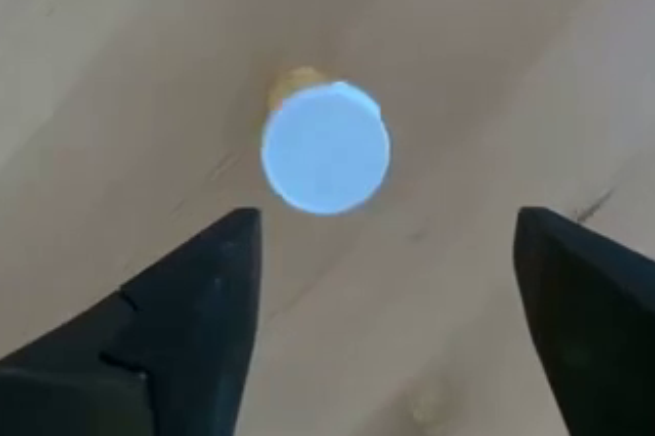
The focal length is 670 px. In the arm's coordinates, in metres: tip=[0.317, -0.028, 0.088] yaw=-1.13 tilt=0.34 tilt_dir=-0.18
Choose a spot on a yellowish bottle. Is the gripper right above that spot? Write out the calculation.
Yellowish bottle: at (326, 150)
Where the gripper would land: (333, 205)
Offset right in the image ≈ -0.002 m
Offset up in the image ≈ 0.012 m
Image right, in the arm's axes = (cos(yaw), sin(yaw)) = (cos(-1.13), sin(-1.13)) = (0.427, -0.904)
Image up, in the arm's axes = (-sin(yaw), cos(yaw)) = (0.904, 0.427)
Move = offset right × image right + offset up × image up = -0.002 × (0.427, -0.904) + 0.012 × (0.904, 0.427) = (0.010, 0.007) m
Target = tip + move = (0.317, -0.028) + (0.010, 0.007) = (0.327, -0.021) m
Length of the move = √(0.010² + 0.007²) = 0.012 m
Lined up (within 0.02 m)? 0.012 < 0.02, so yes
